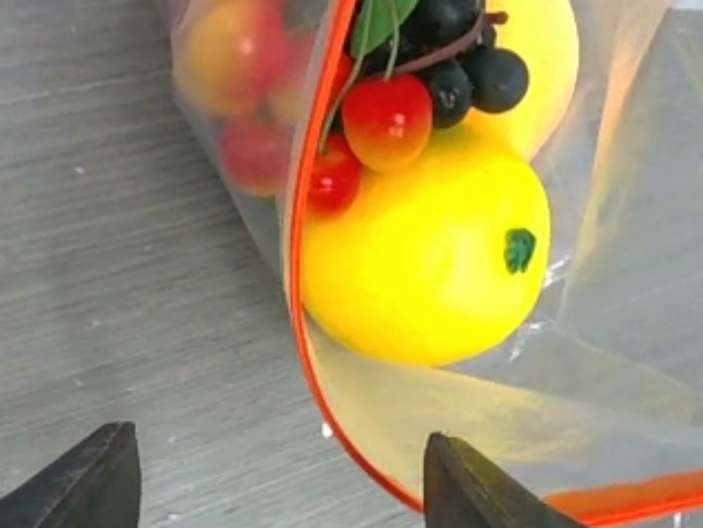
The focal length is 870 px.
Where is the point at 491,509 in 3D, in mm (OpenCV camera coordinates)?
(17, 30, 104)

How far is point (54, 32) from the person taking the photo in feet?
0.99

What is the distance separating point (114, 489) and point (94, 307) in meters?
0.18

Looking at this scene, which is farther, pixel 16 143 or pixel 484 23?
pixel 16 143

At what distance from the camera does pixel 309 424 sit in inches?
12.88

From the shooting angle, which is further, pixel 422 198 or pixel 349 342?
pixel 349 342

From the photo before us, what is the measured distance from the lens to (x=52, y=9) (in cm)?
30.3

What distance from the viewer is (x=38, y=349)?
0.936 feet

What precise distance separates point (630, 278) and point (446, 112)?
19.8 centimetres

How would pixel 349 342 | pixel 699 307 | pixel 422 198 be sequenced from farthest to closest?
pixel 699 307
pixel 349 342
pixel 422 198

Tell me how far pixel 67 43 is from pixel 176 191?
63mm

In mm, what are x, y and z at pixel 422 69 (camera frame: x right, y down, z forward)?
(19, -52, 243)

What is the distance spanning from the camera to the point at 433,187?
24.7 centimetres

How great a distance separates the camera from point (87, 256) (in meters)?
0.30

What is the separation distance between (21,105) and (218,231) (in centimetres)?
8.0

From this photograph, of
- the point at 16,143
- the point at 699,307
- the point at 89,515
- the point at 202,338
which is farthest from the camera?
the point at 699,307

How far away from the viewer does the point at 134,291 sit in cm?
30.3

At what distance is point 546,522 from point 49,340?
226mm

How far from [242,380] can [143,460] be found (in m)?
0.05

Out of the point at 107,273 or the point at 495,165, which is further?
the point at 107,273

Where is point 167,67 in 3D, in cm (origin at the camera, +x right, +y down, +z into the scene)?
(-6.7, -7.1, 31.9)

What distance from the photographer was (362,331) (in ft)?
0.86

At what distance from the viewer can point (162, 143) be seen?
31.5 cm
